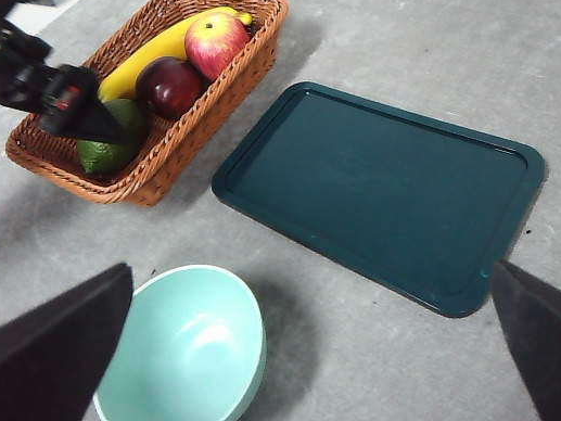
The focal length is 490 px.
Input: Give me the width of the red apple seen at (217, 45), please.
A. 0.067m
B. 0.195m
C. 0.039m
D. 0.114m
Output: A
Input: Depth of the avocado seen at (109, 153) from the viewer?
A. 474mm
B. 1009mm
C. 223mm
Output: A
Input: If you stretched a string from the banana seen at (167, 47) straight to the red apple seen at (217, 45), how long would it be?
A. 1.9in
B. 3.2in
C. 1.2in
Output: B
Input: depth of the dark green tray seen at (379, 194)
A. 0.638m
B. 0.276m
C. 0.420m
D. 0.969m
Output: C
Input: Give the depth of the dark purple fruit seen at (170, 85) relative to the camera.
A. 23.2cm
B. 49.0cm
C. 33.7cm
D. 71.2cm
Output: B
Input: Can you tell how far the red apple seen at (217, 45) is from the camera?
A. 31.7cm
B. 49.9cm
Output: B
